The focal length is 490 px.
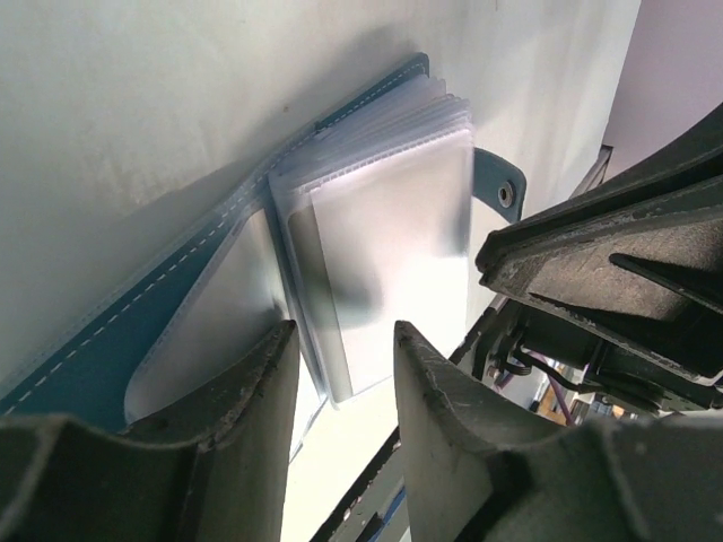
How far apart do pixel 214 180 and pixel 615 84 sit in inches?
20.70

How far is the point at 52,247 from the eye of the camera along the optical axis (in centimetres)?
8.5

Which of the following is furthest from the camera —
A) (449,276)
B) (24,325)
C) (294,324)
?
(449,276)

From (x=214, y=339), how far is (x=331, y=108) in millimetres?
71

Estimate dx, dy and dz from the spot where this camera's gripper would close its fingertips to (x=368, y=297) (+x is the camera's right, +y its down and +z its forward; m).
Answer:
(0.008, -0.010, 0.002)

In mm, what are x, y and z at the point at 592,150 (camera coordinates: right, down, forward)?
(250, -130, 530)

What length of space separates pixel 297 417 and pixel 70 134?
12.9cm

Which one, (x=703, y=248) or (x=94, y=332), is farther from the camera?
(x=703, y=248)

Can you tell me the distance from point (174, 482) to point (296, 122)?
10.0 centimetres

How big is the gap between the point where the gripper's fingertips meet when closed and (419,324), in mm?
35

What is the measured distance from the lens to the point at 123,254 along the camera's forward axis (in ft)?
0.320

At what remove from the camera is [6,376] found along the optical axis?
8.5 cm

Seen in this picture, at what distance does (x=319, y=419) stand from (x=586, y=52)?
0.336 m

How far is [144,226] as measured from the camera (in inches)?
3.91

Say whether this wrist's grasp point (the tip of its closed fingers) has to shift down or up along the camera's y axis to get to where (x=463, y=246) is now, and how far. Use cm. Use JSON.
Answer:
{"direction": "up", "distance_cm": 2.7}

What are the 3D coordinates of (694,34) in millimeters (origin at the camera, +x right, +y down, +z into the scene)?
(351, -250, 517)

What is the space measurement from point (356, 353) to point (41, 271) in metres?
0.100

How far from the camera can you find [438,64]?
7.14 inches

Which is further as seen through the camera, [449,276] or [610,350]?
[610,350]

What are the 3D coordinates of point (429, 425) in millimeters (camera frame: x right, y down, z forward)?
(11, 25, 79)

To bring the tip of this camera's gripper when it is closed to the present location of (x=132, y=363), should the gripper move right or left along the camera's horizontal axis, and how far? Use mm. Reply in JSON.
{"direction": "left", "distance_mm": 46}

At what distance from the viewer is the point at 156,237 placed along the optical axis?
0.337 ft

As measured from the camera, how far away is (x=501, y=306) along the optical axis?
1.314 feet

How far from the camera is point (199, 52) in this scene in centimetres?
9.7

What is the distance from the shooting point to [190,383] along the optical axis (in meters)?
0.121

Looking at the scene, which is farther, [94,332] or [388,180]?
[388,180]

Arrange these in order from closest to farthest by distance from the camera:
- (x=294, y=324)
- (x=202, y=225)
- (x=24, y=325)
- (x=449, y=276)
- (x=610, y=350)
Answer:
(x=24, y=325) → (x=202, y=225) → (x=294, y=324) → (x=449, y=276) → (x=610, y=350)
